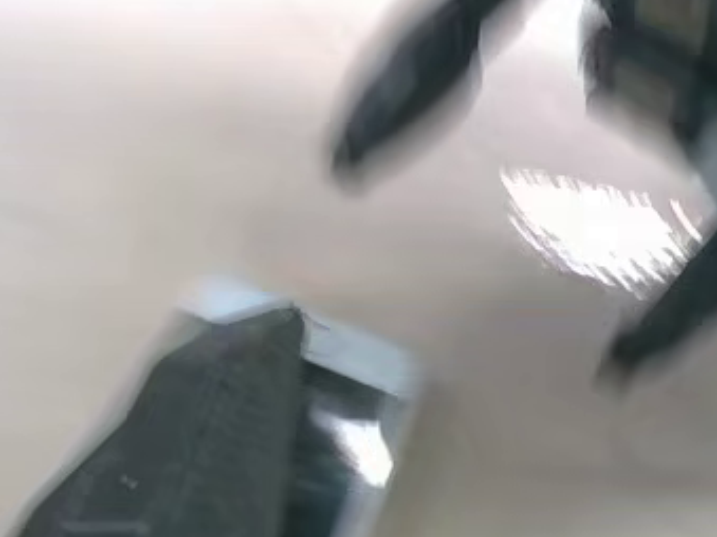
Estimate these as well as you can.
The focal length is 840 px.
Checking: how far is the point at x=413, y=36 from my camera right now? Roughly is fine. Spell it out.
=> Two hundred one millimetres
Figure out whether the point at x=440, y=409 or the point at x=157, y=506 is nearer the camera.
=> The point at x=157, y=506
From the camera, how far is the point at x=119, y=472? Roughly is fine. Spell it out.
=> Sixty-eight millimetres
